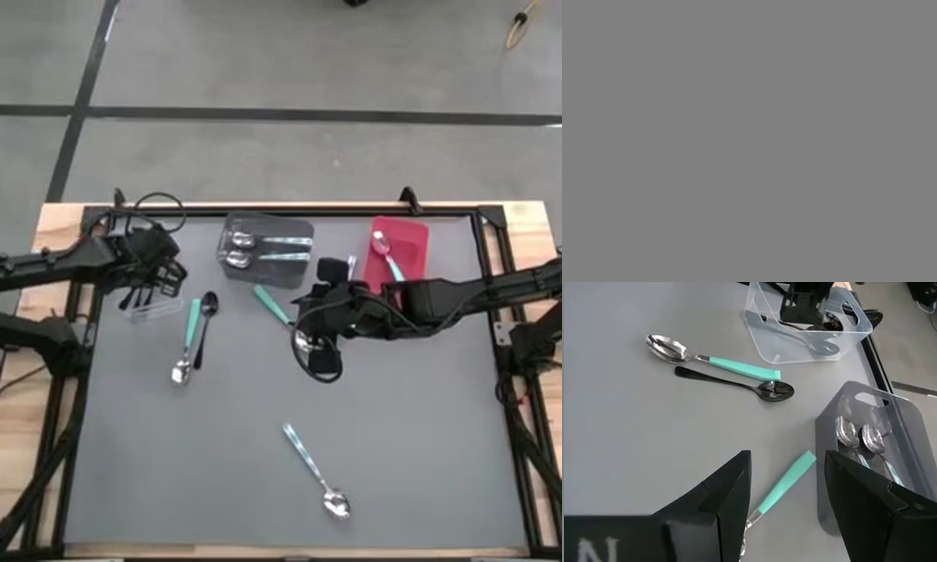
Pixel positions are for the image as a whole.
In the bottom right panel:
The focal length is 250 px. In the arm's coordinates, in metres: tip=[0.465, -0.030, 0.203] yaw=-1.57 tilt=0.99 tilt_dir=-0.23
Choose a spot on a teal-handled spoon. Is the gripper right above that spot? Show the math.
Teal-handled spoon: pixel (786, 480)
Going straight down, the gripper lands at: (717, 535)
Gap right in the image ≈ 0.076 m
Gap up in the image ≈ 0.067 m
Image right, in the arm's axes = (cos(yaw), sin(yaw)) = (cos(-1.57), sin(-1.57)) = (0.001, -1.000)
Image up, in the arm's axes = (-sin(yaw), cos(yaw)) = (1.000, 0.001)
Move = gap right · image right + gap up · image up = 0.076 · (0.001, -1.000) + 0.067 · (1.000, 0.001) = (0.067, -0.076) m
Target = tip + move = (0.465, -0.030) + (0.067, -0.076) = (0.532, -0.106) m
Length of the move = √(0.067² + (-0.076)²) = 0.101 m
Lined up (within 0.02 m)? 0.101 ≥ 0.02, so no
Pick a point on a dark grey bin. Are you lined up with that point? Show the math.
Dark grey bin: pixel (911, 438)
Going straight down, the gripper lands at: (717, 535)
Gap right in the image ≈ 0.269 m
Gap up in the image ≈ 0.143 m
Image right, in the arm's axes = (cos(yaw), sin(yaw)) = (cos(-1.57), sin(-1.57)) = (0.001, -1.000)
Image up, in the arm's axes = (-sin(yaw), cos(yaw)) = (1.000, 0.001)
Move = gap right · image right + gap up · image up = 0.269 · (0.001, -1.000) + 0.143 · (1.000, 0.001) = (0.143, -0.269) m
Target = tip + move = (0.465, -0.030) + (0.143, -0.269) = (0.608, -0.299) m
Length of the move = √(0.143² + (-0.269)²) = 0.305 m
Lined up (within 0.02 m)? 0.305 ≥ 0.02, so no
